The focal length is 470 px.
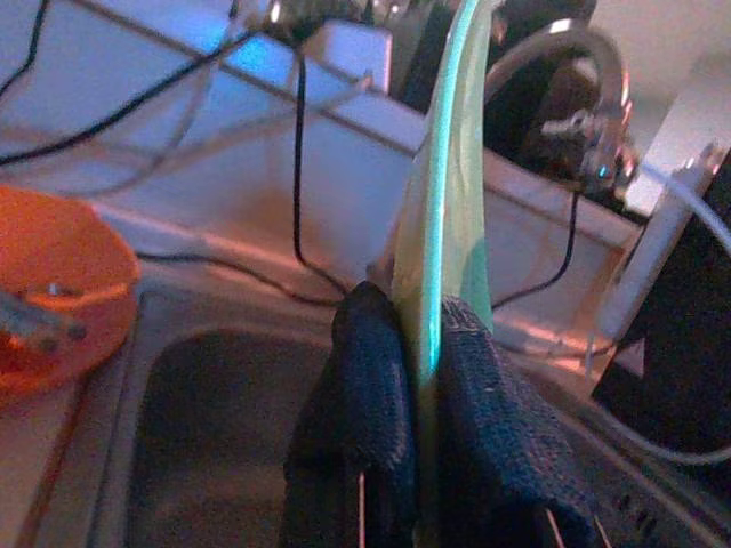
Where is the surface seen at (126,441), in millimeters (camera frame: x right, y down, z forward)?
(-130, 88, 253)

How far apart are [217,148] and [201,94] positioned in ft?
0.176

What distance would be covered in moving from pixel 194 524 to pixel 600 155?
46.3 centimetres

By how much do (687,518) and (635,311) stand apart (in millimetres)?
247

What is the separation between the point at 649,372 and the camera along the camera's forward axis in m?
0.564

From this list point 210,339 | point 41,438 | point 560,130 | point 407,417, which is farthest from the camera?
point 210,339

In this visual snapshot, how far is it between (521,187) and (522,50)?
7.20 inches

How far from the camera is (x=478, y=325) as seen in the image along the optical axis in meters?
0.073

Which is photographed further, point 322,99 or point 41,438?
point 322,99

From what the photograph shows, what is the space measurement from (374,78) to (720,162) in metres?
0.446

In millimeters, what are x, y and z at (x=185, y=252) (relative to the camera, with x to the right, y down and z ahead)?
(-191, -29, 493)

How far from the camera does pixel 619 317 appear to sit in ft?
2.026

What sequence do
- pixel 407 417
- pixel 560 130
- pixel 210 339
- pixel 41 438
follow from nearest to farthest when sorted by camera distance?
pixel 407 417, pixel 41 438, pixel 560 130, pixel 210 339

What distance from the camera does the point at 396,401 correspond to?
0.062m

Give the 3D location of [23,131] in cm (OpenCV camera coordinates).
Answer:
(-29.8, -13.0, 40.3)

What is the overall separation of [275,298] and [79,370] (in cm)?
25.9

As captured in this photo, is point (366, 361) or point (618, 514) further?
point (618, 514)

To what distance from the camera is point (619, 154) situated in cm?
33.4

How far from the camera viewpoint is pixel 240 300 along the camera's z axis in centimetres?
47.4

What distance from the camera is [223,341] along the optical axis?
0.425 metres

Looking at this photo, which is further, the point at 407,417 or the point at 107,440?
the point at 107,440

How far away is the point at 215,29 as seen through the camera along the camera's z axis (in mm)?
416

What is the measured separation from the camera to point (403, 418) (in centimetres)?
6.1
